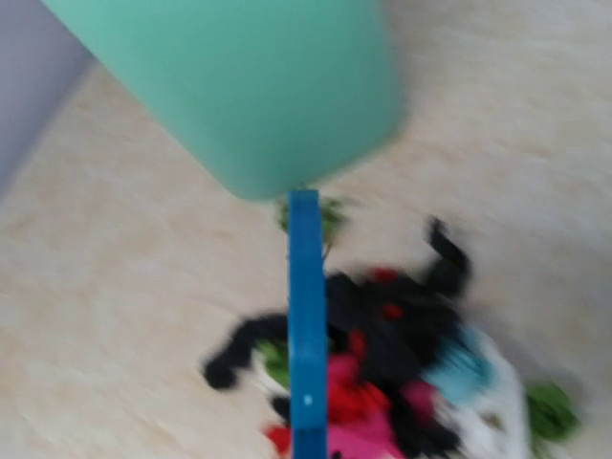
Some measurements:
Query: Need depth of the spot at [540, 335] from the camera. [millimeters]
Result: It's about 292 millimeters away.
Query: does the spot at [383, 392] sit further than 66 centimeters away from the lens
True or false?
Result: false
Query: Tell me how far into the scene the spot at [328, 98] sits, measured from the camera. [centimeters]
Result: It's about 34.5 centimeters away.
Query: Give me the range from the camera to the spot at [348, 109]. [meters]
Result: 0.361 meters from the camera.
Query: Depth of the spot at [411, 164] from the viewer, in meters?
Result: Estimated at 0.398 meters.
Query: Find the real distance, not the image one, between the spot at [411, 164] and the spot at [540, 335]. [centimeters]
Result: Somewhere around 17.3 centimeters.
